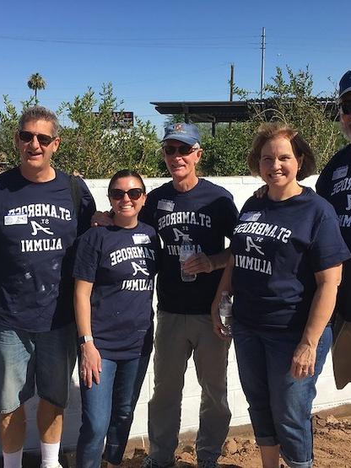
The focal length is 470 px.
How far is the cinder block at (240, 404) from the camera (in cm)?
392.8
